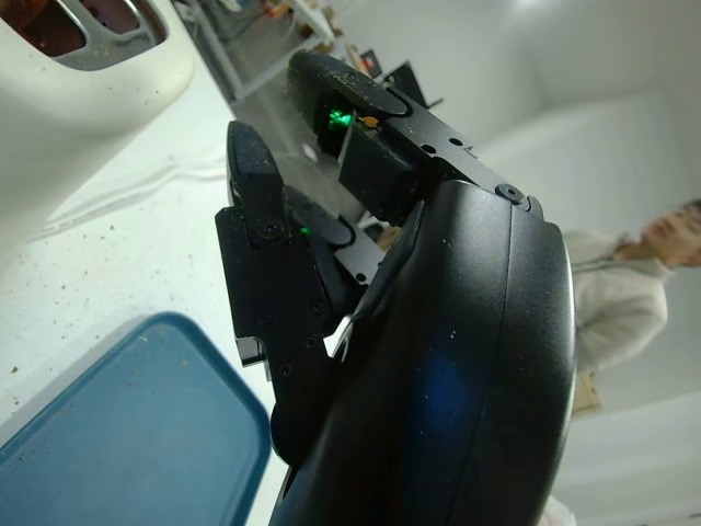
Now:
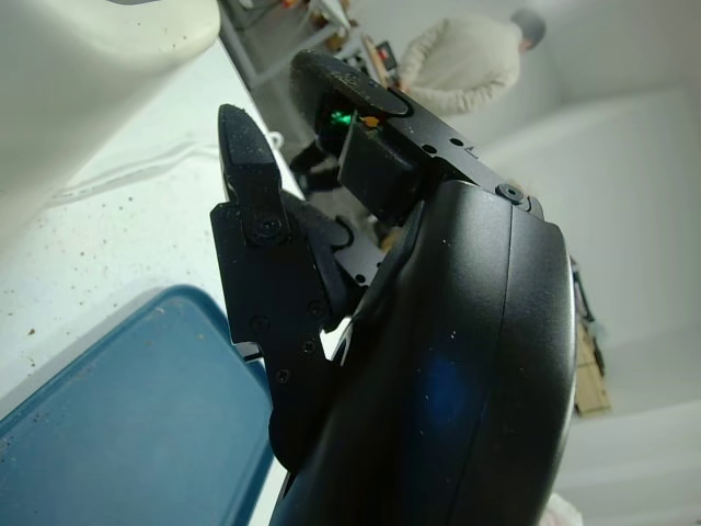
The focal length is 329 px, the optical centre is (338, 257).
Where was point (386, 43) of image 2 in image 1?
[370, 51]
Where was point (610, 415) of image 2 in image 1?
[601, 413]
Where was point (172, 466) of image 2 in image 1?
[158, 496]
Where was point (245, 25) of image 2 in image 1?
[230, 36]
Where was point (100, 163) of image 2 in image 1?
[81, 194]
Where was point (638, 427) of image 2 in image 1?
[629, 425]
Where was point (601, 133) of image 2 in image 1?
[583, 136]
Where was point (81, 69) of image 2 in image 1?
[51, 139]
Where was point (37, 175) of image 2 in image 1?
[15, 224]
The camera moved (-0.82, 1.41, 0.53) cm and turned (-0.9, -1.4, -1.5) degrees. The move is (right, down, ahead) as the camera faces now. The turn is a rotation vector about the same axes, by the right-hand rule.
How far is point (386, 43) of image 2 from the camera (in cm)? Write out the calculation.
Match in image 1: (370, 51)
Lens distortion: small
With the camera's turn undone = (370, 51) rotated by (0.9, 1.4, 1.5) degrees = (384, 44)
Shift in x = 384 - 386 = -2 px, too small to triangulate
Depth by eye ~ 296.5 cm
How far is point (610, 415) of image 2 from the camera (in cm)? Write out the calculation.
Match in image 1: (601, 413)
Lens distortion: small
With the camera's turn undone = (601, 413) rotated by (0.9, 1.4, 1.5) degrees = (608, 417)
Shift in x = 608 - 610 = -2 px, too small to triangulate
Depth by eye ~ 262.0 cm
